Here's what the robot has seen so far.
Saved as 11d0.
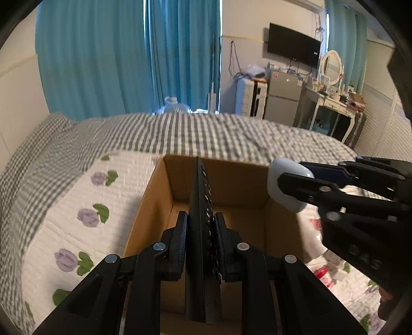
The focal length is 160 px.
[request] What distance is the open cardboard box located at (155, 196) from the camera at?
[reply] 20.3 centimeters
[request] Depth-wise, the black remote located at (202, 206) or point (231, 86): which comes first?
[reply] the black remote located at (202, 206)
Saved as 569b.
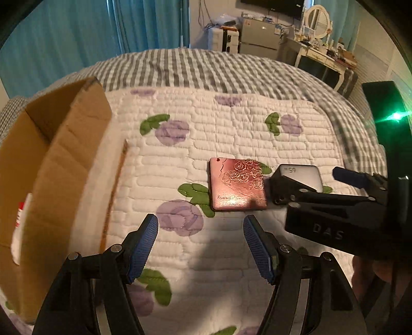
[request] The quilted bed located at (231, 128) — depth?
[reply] 21.9 centimeters
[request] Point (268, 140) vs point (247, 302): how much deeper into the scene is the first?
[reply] 9.8 centimeters
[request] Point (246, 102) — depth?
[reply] 23.5 centimeters
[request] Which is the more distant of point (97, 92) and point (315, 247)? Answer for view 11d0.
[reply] point (97, 92)
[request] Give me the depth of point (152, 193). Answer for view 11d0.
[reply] 19.8 centimeters
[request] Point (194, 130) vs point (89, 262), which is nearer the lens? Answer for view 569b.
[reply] point (89, 262)
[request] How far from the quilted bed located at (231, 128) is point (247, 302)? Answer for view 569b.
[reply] 22.2 centimeters
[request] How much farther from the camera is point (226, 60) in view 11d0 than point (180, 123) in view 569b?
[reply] 133.4 centimeters
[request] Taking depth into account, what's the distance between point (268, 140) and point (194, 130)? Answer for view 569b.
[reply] 11.1 centimeters
